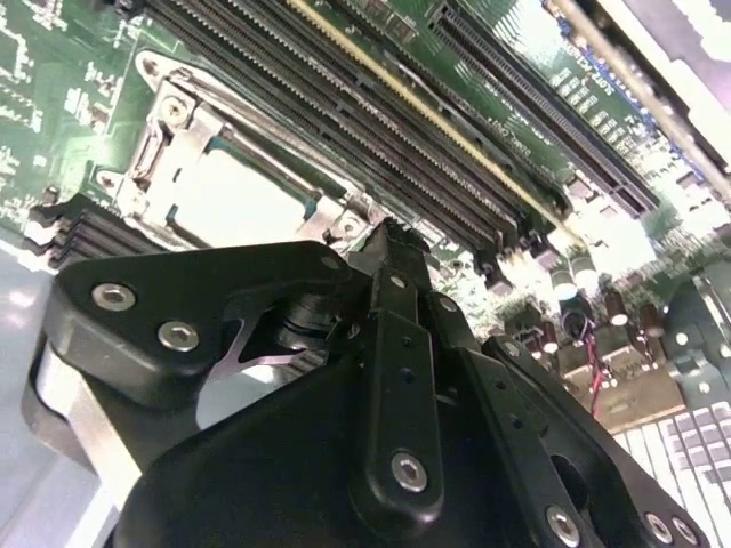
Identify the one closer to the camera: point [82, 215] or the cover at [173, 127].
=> The cover at [173, 127].
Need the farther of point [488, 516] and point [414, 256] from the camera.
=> Point [414, 256].
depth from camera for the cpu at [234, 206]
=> 16.5 centimeters.
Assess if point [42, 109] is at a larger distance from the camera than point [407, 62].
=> Yep.
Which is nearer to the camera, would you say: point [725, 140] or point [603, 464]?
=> Point [725, 140].
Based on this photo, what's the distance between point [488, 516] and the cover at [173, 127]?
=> 14.2 centimeters.
